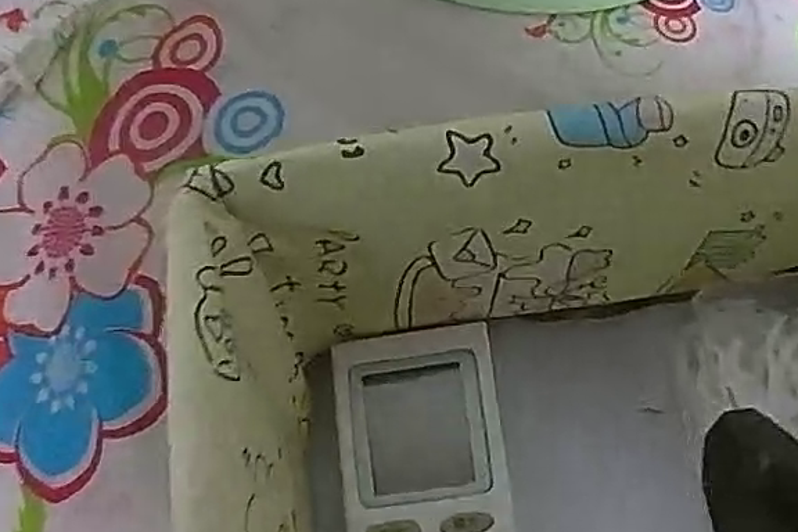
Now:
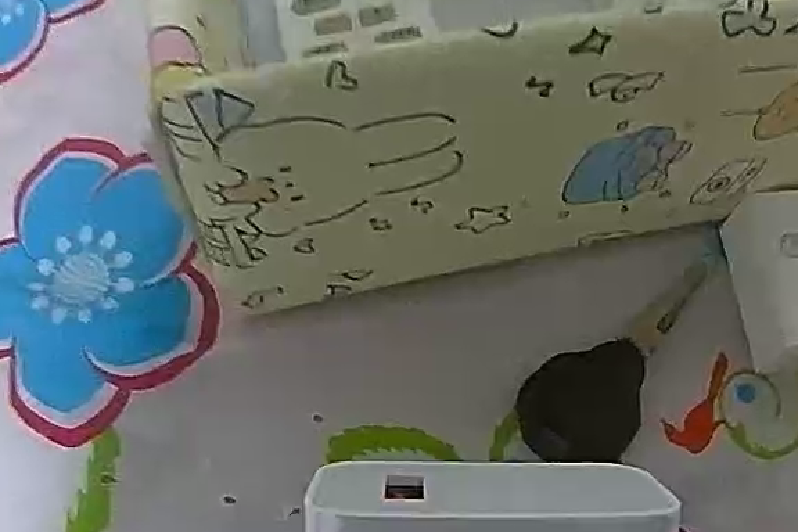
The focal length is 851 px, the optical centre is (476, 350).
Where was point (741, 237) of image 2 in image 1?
out of view
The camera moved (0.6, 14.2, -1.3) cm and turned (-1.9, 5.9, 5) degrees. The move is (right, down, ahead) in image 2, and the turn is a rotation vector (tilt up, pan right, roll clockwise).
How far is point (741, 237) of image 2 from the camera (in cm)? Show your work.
In image 1: out of view, so can't triangulate
Estimated depth ≈ 22.9 cm
